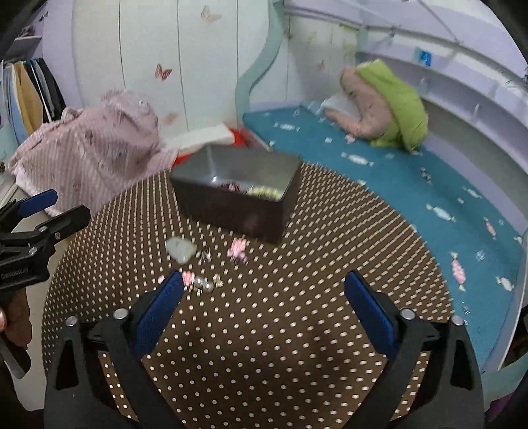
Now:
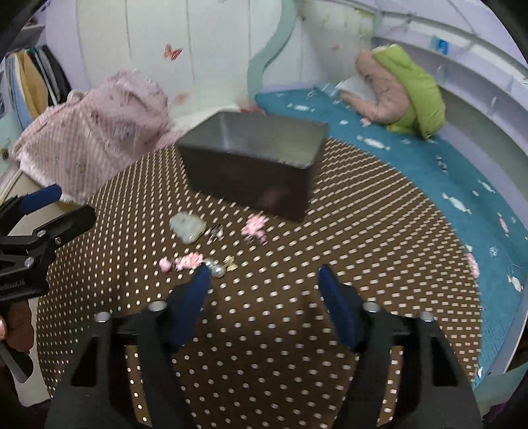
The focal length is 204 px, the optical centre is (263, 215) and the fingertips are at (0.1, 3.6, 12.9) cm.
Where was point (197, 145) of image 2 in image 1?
[187, 178]
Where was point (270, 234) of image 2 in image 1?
[251, 255]
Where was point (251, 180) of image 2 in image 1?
[234, 209]
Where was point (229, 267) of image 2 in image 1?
[217, 284]
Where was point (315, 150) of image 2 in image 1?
[289, 182]
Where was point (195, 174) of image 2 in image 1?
[185, 204]
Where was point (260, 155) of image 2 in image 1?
[241, 189]
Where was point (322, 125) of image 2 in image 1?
[297, 157]
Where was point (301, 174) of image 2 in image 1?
[275, 205]
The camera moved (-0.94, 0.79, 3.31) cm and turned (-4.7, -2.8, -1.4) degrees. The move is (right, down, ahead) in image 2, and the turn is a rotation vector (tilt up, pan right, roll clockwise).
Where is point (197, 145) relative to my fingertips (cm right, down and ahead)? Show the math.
In image 1: (187, 178)
Lens distortion: too large to triangulate
Estimated depth ≈ 18.2 cm
Right of the camera ≈ -6.4 cm
Down from the camera ≈ -6.7 cm
Offset = (right, down, depth) - fingertips = (-6.4, -6.7, 18.2) - (0.1, 3.6, 12.9) = (-6.5, -10.3, 5.3) cm
Is that point where the fingertips would close? no
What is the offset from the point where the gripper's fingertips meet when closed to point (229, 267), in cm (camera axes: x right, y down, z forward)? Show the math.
In image 1: (217, 284)
Lens distortion: small
With the camera's turn undone = (217, 284) rotated by (4.7, 2.8, 1.4) degrees = (227, 264)
Shift in y = 264 - 267 = -3 px, too small to triangulate
Estimated depth ≈ 17.2 cm
Right of the camera ≈ -3.0 cm
Down from the camera ≈ 4.6 cm
Offset = (right, down, depth) - fingertips = (-3.0, 4.6, 17.2) - (0.1, 3.6, 12.9) = (-3.1, 1.0, 4.3) cm
Is that point where the fingertips would close? no
